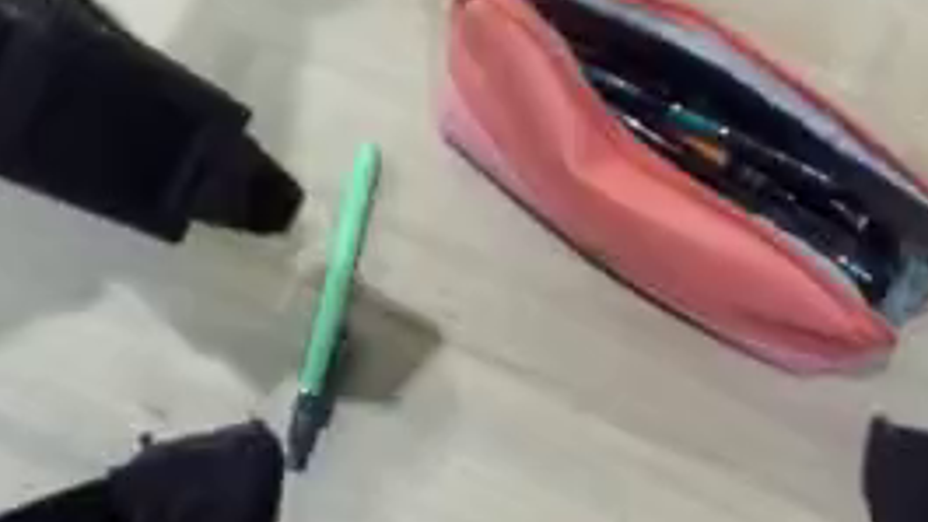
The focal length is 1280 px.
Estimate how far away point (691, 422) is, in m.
0.550
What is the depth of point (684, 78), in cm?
49.7
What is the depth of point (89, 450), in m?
0.534
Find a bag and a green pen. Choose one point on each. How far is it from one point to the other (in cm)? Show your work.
Bag: pixel (663, 141), depth ≈ 50.3 cm
Green pen: pixel (313, 411), depth ≈ 53.3 cm
Offset across the image ≈ 17.9 cm
Depth offset = 53.3 - 50.3 = 3.0 cm
Distance = √(offset across the image² + depth offset²) = √(17.9² + 3.0²) = 18.1 cm
